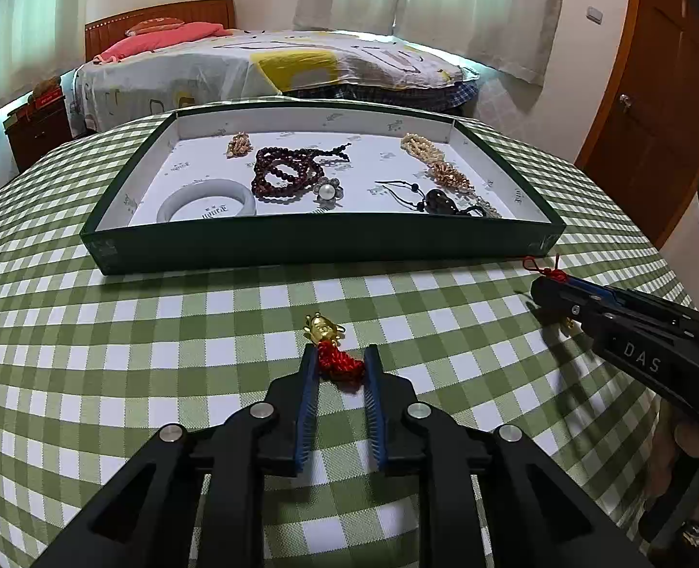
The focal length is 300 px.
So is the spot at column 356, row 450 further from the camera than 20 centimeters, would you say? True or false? False.
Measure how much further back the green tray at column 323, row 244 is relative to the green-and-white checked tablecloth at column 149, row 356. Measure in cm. 4.2
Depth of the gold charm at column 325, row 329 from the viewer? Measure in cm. 13.7
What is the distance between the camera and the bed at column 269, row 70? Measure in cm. 41.2
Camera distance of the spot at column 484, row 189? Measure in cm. 26.5
